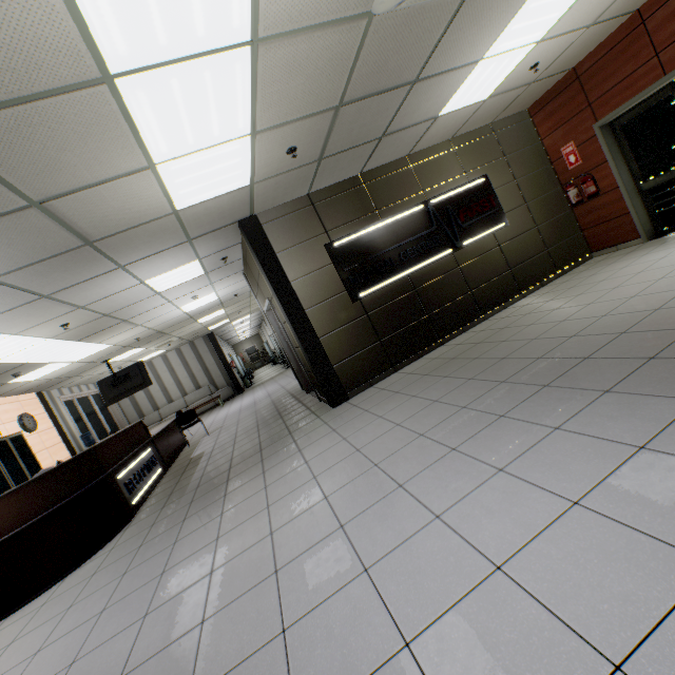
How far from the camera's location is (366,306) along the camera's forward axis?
18.6 ft

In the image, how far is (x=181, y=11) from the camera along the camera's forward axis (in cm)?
196

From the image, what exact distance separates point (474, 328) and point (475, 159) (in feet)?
10.6

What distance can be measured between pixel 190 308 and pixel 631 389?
30.7ft

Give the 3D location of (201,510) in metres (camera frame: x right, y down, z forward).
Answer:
(-1.56, 2.00, 3.88)

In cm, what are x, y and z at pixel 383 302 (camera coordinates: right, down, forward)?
(78, -60, 575)

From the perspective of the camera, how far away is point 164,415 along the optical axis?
15.4m

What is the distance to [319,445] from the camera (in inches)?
161

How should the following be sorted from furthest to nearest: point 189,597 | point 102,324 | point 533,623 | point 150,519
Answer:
point 102,324, point 150,519, point 189,597, point 533,623

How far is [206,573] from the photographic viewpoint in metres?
2.59

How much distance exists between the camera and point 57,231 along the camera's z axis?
131 inches

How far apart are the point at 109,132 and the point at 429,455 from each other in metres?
3.46

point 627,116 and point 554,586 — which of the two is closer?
point 554,586

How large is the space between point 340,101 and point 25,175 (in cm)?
287

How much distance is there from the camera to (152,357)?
1477 cm

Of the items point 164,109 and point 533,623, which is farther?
point 164,109

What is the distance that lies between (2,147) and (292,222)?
3.59 meters

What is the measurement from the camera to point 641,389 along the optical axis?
7.16 feet

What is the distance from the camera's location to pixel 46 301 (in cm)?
468

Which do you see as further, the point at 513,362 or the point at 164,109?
the point at 513,362

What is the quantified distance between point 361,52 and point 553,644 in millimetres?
4039

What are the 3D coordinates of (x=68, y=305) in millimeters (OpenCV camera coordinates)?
(-4120, -492, 5160)

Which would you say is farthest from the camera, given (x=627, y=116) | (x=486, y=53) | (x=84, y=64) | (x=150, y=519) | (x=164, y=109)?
(x=627, y=116)
